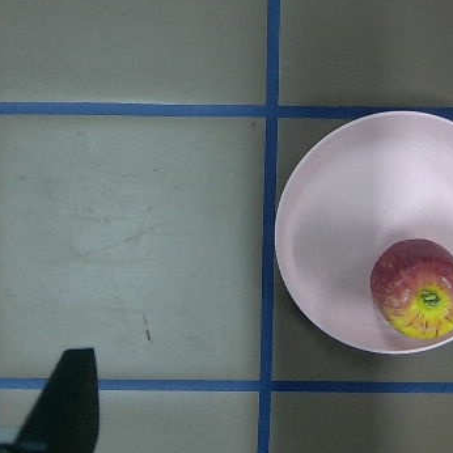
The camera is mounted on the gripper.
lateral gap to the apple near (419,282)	12.7 centimetres to the right
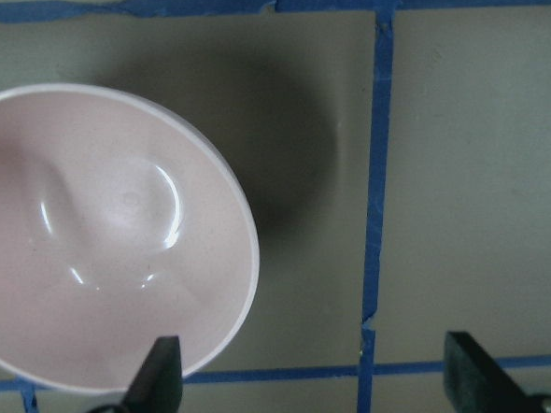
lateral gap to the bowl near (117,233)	10.7 centimetres to the left
